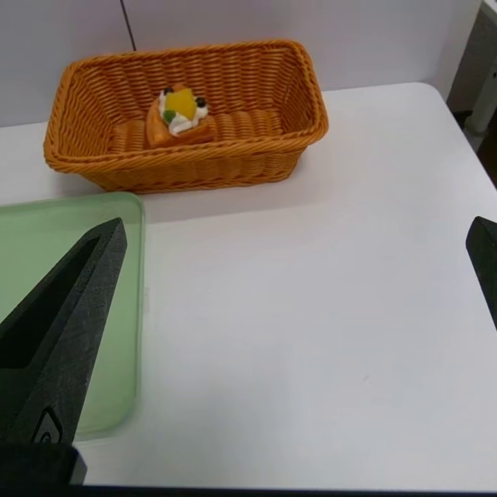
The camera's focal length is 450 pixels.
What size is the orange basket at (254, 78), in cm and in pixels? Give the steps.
Actual size ≈ 29.4 cm
Opposite edges: (47, 130), (324, 107)
Size in the image = sqrt((324 - 47)^2 + (130 - 107)^2) = 278 px
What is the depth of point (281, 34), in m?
0.561
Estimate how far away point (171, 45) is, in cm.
55.3
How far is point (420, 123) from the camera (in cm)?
58.6
